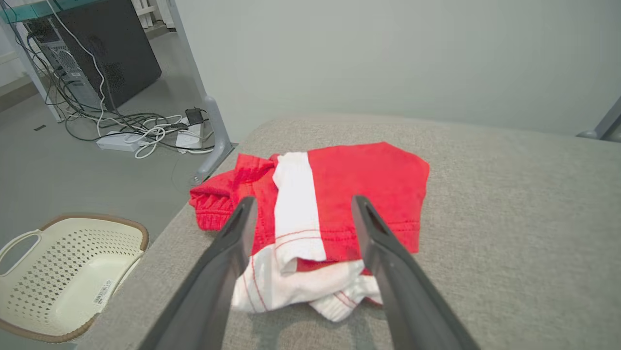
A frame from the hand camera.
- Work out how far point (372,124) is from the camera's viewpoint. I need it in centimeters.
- approximately 31.7 centimeters
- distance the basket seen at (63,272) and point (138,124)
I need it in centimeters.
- approximately 75.9 centimeters
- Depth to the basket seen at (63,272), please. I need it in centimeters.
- approximately 54.4 centimeters
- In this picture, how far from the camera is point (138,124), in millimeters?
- approximately 1085 millimeters
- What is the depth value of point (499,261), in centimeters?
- approximately 16.0 centimeters
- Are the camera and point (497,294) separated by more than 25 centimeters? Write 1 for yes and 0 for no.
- 0
